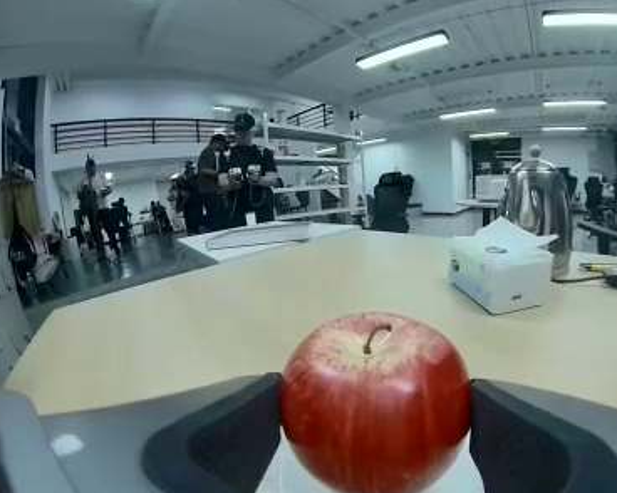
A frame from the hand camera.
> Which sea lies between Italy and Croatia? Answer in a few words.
The Adriatic Sea
> closer to camera: the red apple seen at (376,404) or pixel (517,351)? Return JSON.
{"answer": "red apple seen at (376,404)"}
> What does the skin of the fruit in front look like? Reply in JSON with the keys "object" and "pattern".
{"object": "apple", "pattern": "red with paler streaks"}
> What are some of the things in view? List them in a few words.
Apple, tissue box, metal kettle, table, shelves, people, chairs
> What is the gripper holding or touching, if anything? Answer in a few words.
A red apple
